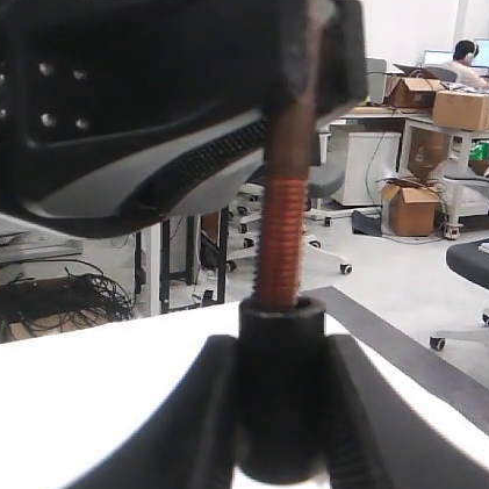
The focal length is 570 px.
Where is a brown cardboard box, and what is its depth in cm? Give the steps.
Position in the image: (410, 207)
Endpoints: (384, 208), (434, 215)
Apparent size = √((434 − 384)² + (215 − 208)²) = 50 px
True size ≈ 31.3 cm
Distance = focal length × true size / apparent size = 570 × 31.3 / 50 = 356.8 cm
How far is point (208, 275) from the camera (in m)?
2.688
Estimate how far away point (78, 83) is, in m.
0.129
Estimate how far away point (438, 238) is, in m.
3.532
